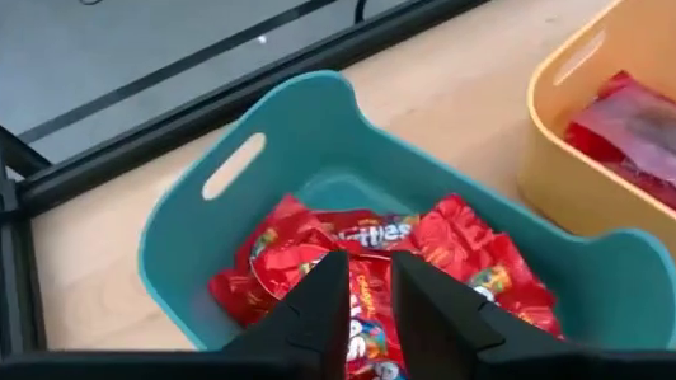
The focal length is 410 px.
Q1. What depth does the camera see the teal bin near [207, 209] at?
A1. Somewhere near 8.6 inches.

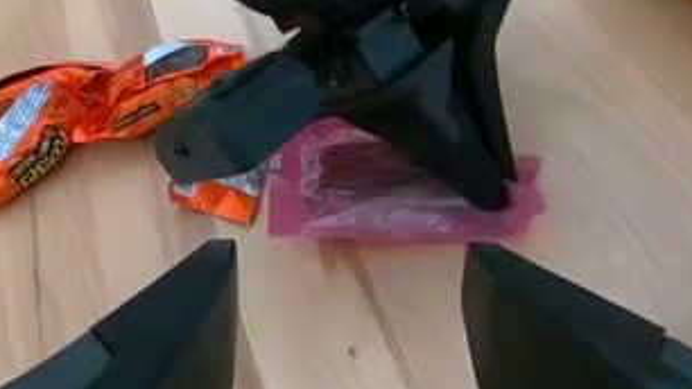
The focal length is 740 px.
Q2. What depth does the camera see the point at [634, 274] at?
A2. Somewhere near 10.2 inches.

